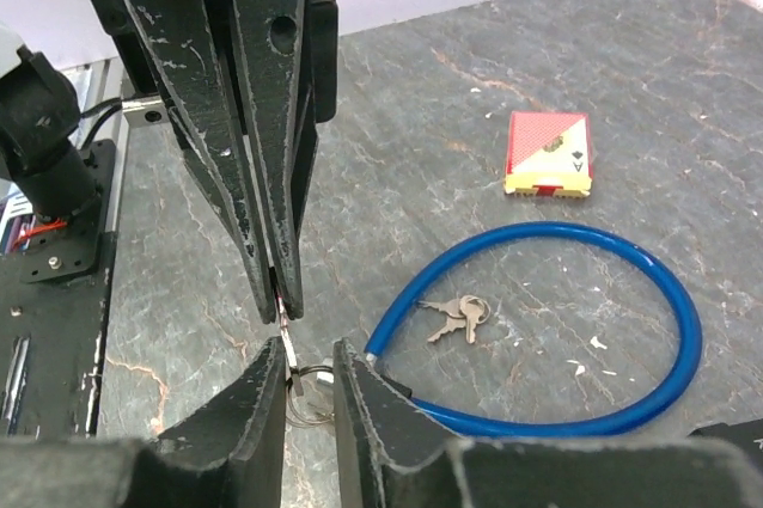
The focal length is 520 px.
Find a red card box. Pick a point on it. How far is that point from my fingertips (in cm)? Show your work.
Where the fingertips would meet: at (310, 346), depth ≈ 15.0 cm
Red card box: at (549, 153), depth ≈ 43.5 cm
Forward = object depth − fingertip depth = 43.5 − 15.0 = 28.5 cm
Right of the fingertips ≈ 19.9 cm
Down from the fingertips ≈ -13.1 cm
Straight-line distance = √(forward² + right² + down²) = √(28.5² + 19.9² + (-13.1)²) = 37.1 cm
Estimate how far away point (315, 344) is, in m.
0.38
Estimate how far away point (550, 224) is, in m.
0.40
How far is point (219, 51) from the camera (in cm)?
13.6
